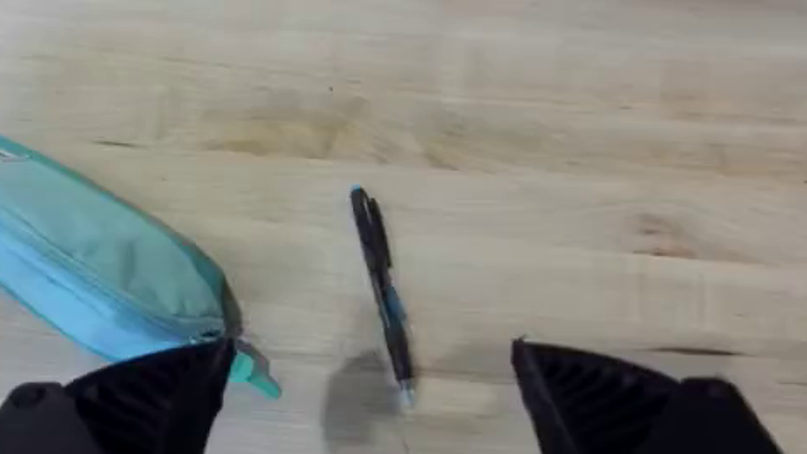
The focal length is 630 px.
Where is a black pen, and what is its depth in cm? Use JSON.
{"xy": [365, 207], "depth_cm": 40.8}
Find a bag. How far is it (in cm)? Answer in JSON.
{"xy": [92, 263], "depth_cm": 33.4}
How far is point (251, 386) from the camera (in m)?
0.404
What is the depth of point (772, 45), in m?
0.409
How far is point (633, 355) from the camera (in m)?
0.390
